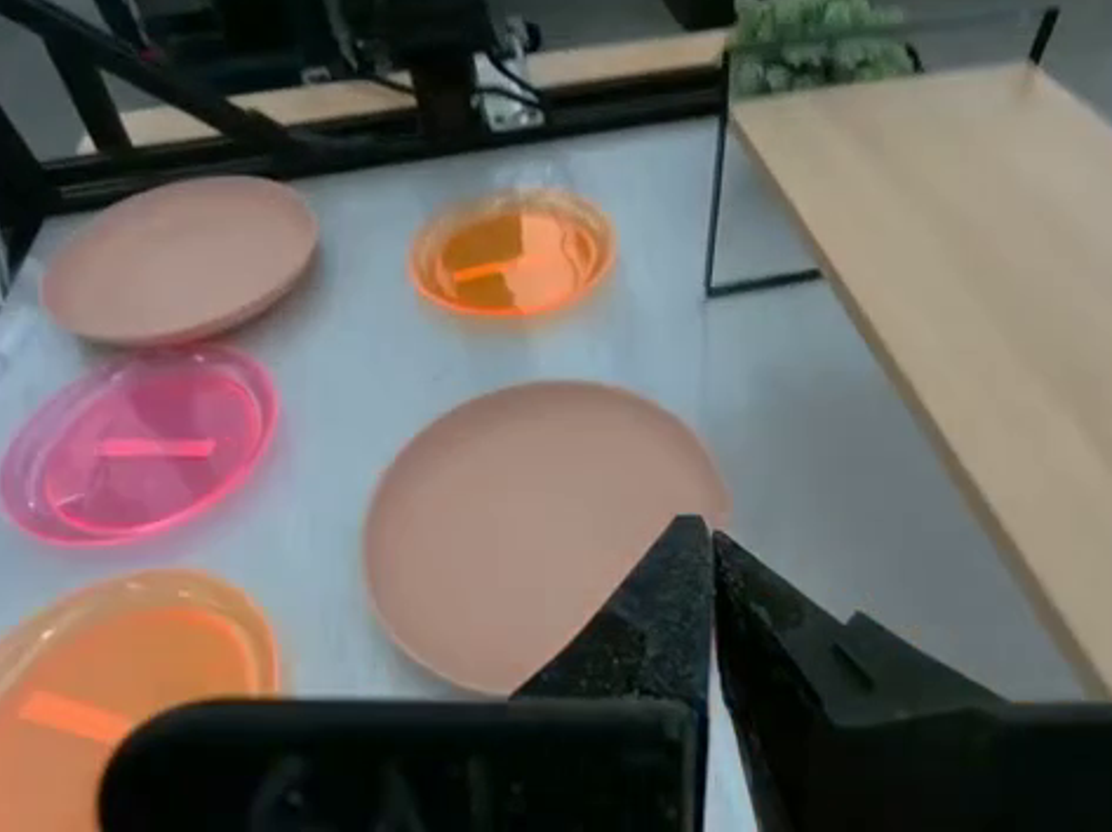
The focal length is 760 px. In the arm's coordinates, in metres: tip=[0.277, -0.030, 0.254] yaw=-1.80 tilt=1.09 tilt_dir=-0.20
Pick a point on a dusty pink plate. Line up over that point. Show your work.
Dusty pink plate: pixel (534, 490)
Going straight down, the gripper lands: below the image
Offset right in the image ≈ -0.075 m
Offset up in the image ≈ 0.196 m
Image right, in the arm's axes = (cos(yaw), sin(yaw)) = (cos(-1.80), sin(-1.80)) = (-0.227, -0.974)
Image up, in the arm's axes = (-sin(yaw), cos(yaw)) = (0.974, -0.227)
Move = offset right * image right + offset up * image up = -0.075 * (-0.227, -0.974) + 0.196 * (0.974, -0.227) = (0.208, 0.029) m
Target = tip + move = (0.277, -0.030) + (0.208, 0.029) = (0.485, -0.001) m
Length of the move = sqrt(0.208^2 + 0.029^2) = 0.210 m
Lined up already (within 0.02 m)? 0.210 >= 0.02, so no
